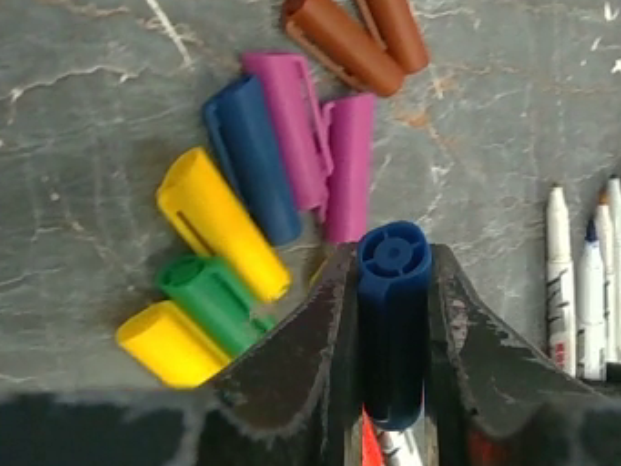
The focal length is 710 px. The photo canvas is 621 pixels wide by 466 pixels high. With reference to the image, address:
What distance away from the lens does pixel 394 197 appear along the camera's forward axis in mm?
214

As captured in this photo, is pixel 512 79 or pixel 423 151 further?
pixel 512 79

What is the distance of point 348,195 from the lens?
0.190m

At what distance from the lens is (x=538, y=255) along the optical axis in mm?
267

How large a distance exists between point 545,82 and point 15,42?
0.187 m

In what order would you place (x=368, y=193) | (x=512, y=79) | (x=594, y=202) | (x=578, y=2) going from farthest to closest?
(x=594, y=202) → (x=578, y=2) → (x=512, y=79) → (x=368, y=193)

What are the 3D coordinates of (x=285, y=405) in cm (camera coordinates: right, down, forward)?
(-0.2, 1.7, 7.5)

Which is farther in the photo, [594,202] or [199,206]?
[594,202]

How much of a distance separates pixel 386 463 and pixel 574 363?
0.104m

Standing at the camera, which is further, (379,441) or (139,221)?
(379,441)

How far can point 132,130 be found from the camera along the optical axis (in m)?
0.161

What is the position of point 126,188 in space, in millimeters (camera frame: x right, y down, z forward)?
(-40, -10, 162)

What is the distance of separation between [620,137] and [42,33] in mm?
244

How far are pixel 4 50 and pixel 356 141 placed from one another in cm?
8.5

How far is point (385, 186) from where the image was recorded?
0.211 metres

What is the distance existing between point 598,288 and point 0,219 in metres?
0.222

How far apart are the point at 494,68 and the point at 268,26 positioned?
0.311ft

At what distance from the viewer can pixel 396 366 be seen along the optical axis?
0.116 m

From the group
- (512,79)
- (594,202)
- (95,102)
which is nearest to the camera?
(95,102)

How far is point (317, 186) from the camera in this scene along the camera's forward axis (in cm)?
18.2

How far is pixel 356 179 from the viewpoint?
190 mm

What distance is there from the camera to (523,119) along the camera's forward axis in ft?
0.827

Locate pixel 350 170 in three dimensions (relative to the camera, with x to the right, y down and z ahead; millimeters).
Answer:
(11, -17, 189)
